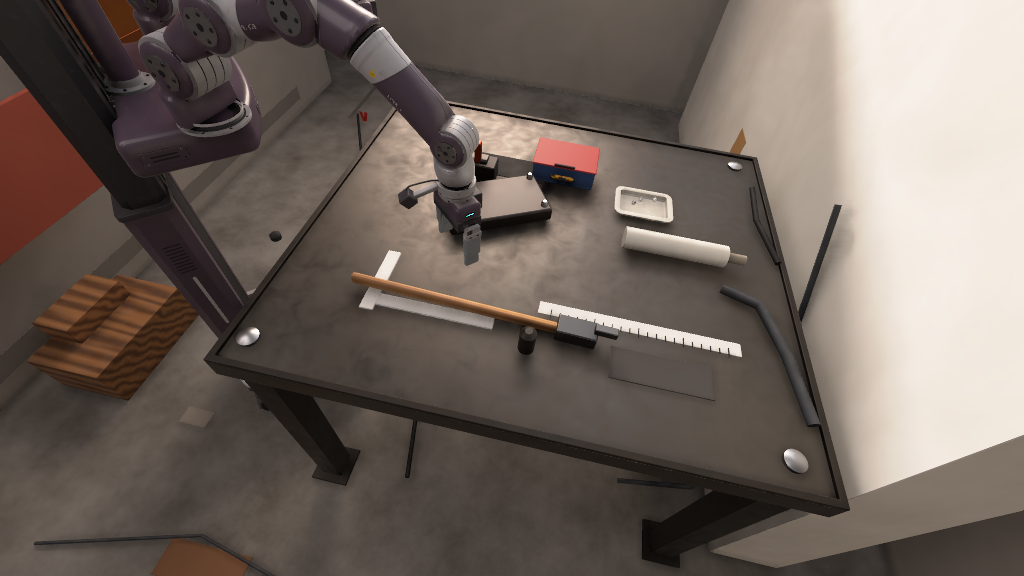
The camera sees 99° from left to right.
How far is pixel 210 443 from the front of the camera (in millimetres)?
1526

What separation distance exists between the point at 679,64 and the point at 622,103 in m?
0.446

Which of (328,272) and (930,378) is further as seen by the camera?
(328,272)

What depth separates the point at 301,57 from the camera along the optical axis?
274.0 centimetres

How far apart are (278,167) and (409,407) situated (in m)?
2.208

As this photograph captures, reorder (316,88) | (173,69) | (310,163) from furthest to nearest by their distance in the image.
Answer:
(316,88), (310,163), (173,69)

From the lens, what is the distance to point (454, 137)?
66.0cm

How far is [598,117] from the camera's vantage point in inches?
122.25

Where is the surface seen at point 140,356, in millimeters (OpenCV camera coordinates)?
(-1364, 252, 1605)

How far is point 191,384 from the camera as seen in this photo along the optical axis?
1.653 metres

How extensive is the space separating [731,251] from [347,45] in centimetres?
102.7

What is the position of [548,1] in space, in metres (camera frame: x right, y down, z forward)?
(0.239, -1.878, 2.866)

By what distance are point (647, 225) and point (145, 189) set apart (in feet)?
3.933

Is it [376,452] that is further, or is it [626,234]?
[376,452]

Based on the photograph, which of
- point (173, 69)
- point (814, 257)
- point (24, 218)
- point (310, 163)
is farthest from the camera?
point (310, 163)

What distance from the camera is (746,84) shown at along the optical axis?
1971mm

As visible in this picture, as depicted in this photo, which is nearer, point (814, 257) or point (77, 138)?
point (77, 138)

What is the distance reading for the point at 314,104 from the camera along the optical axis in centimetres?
292.3

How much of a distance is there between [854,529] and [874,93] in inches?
41.74

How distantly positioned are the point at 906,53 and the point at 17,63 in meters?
1.754

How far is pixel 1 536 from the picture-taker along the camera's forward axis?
4.308ft

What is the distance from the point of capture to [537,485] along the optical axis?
152.3 centimetres

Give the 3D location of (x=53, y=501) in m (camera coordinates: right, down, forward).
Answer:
(-1.447, 0.674, 1.380)
